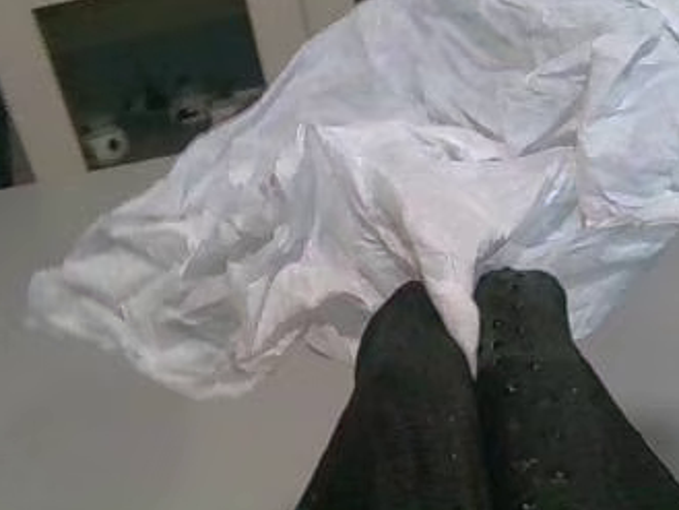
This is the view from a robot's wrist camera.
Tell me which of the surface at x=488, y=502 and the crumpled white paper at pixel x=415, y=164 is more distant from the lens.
It's the crumpled white paper at pixel x=415, y=164.

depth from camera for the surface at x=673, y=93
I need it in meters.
Roughly 0.116 meters from the viewpoint.

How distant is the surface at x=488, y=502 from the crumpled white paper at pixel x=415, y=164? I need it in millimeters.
Straight line: 63 millimeters.

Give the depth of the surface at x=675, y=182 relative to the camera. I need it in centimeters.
Its depth is about 11.6 centimeters.

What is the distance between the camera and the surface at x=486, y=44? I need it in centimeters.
About 12.5 centimeters.

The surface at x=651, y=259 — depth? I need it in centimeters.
About 11.9 centimeters from the camera.

